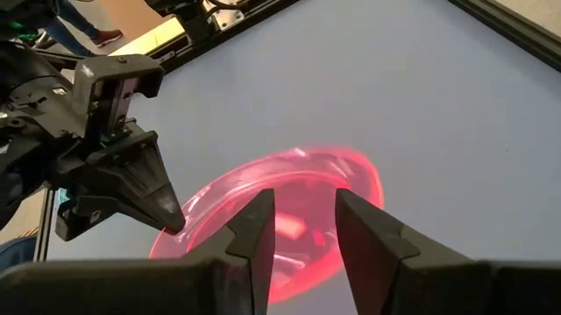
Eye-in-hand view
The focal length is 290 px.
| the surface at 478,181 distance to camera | 0.294 metres. |
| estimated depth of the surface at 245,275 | 0.056 metres. |
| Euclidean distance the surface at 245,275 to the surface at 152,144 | 0.207 metres. |
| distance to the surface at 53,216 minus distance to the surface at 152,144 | 0.267 metres. |
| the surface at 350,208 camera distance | 0.089 metres. |
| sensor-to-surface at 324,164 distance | 0.359 metres. |
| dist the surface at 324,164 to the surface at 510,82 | 0.238 metres. |
